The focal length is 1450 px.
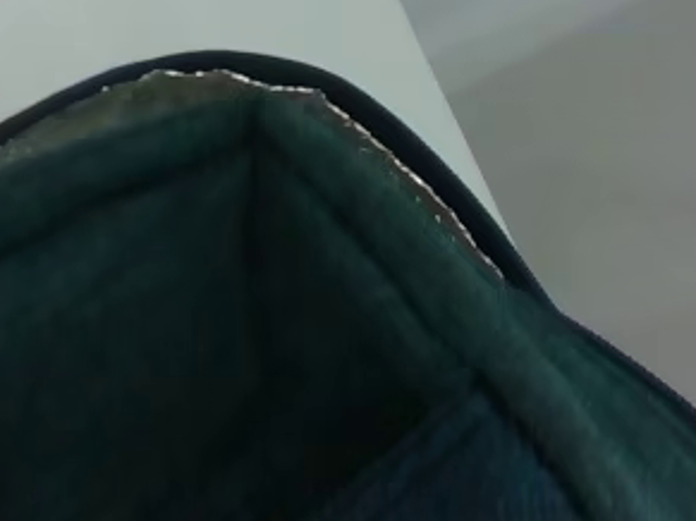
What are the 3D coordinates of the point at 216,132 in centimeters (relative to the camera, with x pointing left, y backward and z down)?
(1.6, -18.1, -1.6)

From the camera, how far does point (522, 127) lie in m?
1.543

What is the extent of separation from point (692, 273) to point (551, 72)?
251 mm

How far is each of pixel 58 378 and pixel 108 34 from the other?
39.7cm

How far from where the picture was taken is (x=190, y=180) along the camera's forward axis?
0.583ft

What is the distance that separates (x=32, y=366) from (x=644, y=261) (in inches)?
55.18

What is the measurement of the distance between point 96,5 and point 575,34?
101.9cm

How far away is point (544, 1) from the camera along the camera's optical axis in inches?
53.04

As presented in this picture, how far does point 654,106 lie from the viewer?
149.4cm

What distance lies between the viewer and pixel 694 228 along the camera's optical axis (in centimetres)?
150.5

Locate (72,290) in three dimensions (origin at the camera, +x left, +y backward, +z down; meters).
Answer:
(0.032, -0.169, 0.004)

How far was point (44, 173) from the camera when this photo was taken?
16.9 cm

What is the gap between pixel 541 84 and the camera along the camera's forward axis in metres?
1.526

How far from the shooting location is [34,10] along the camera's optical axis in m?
0.509

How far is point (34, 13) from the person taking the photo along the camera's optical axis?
1.668ft

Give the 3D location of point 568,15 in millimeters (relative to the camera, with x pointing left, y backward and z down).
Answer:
(-217, -1436, -243)
